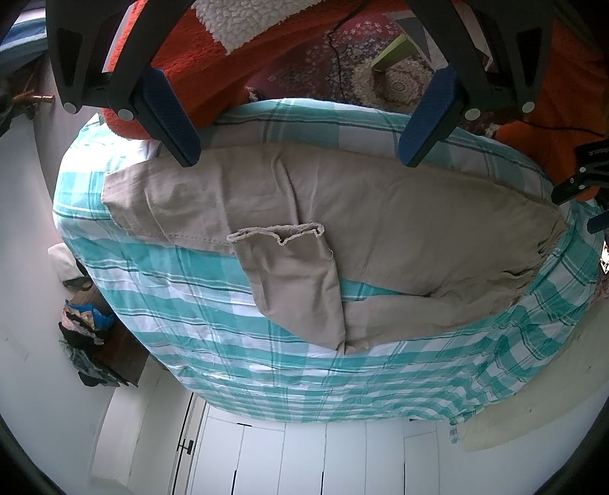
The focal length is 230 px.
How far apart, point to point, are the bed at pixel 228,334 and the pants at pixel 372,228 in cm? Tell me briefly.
About 67.3 centimetres apart.

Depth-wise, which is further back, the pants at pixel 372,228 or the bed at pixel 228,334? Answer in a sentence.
It would be the bed.

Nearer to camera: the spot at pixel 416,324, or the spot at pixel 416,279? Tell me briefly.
Should be the spot at pixel 416,279.

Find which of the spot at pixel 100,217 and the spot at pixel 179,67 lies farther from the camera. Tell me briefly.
The spot at pixel 100,217, I'd say.

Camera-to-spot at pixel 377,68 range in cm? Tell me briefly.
Somewhere near 79.3 centimetres.

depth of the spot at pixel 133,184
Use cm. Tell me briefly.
39.9 centimetres from the camera.

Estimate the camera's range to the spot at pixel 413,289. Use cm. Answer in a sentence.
That's 57.4 centimetres.

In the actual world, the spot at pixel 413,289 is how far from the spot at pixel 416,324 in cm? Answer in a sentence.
That's roughly 21.6 centimetres.

